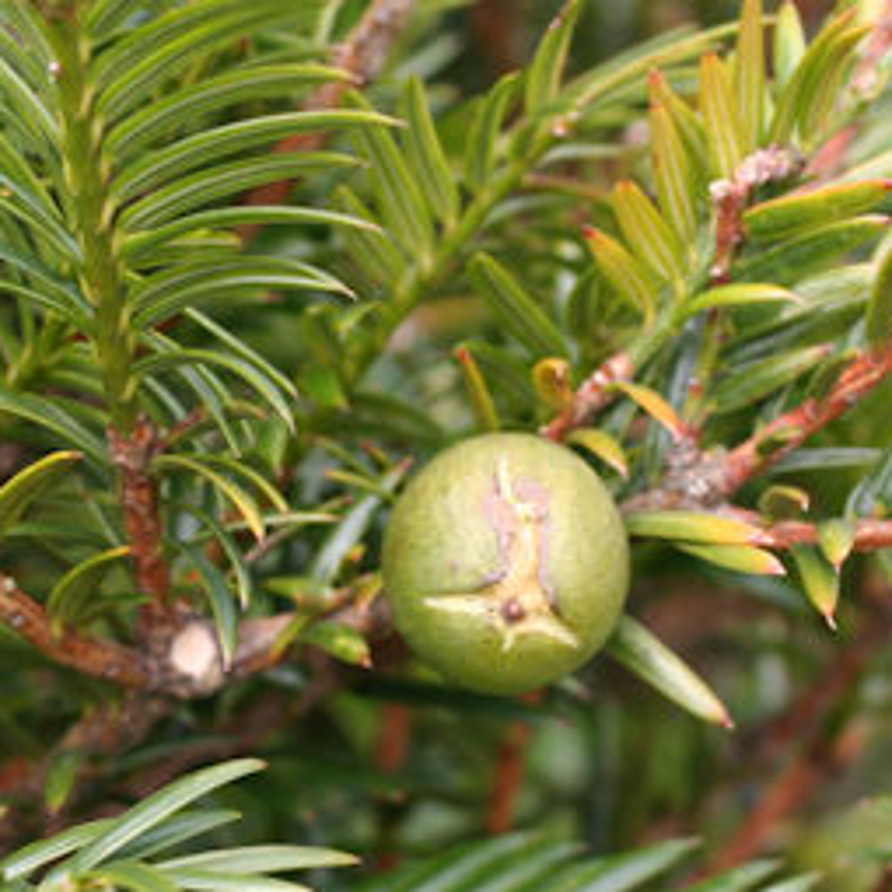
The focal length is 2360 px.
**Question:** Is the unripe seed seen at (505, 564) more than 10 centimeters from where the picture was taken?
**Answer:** yes

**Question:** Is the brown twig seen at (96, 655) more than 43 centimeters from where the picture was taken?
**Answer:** no

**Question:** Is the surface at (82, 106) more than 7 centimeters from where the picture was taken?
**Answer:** yes

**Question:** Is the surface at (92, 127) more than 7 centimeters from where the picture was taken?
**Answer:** yes

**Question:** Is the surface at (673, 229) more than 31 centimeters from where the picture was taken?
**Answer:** no

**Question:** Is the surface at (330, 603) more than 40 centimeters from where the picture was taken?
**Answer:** no

